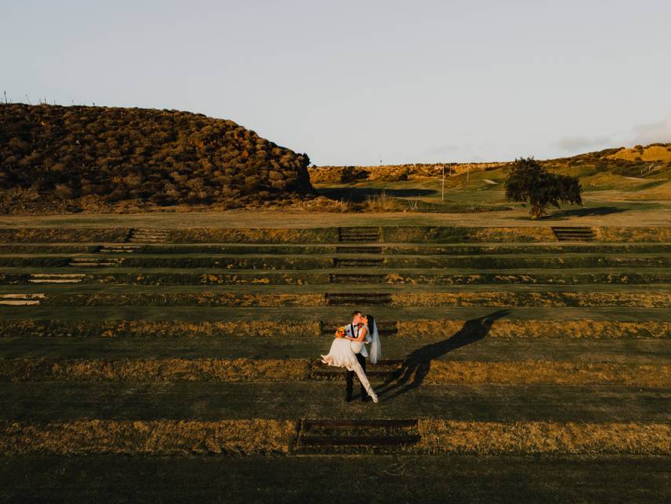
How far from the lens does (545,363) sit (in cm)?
1421

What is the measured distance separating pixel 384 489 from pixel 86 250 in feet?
79.1

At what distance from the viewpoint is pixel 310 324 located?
17471 millimetres

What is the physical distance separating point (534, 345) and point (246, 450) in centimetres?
956

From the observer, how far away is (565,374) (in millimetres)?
13682

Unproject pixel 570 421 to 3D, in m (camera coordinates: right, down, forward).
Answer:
(4.91, 3.54, 10.94)

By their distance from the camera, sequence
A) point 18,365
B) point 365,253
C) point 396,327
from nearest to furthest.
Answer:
1. point 18,365
2. point 396,327
3. point 365,253

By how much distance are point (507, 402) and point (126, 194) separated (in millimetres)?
50356

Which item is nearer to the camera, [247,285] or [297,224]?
[247,285]

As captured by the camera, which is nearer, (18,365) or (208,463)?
(208,463)

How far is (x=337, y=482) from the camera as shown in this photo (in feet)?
29.6

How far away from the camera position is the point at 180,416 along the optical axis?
11.6 meters

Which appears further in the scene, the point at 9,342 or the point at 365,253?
the point at 365,253

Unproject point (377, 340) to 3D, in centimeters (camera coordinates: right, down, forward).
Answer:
(95, 202, 1208)

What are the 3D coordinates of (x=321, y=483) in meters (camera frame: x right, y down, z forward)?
(-0.24, 3.93, 9.00)

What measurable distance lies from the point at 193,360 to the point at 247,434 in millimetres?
4488

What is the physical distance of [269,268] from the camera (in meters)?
24.9

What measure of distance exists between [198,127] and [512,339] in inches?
2672

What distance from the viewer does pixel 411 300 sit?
20.0 metres

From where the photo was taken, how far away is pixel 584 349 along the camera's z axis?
15.3m

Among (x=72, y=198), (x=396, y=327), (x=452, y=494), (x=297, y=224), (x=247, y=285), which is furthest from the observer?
(x=72, y=198)

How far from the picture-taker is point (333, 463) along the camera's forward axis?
9.65 meters

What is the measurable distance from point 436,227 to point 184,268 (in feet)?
48.8
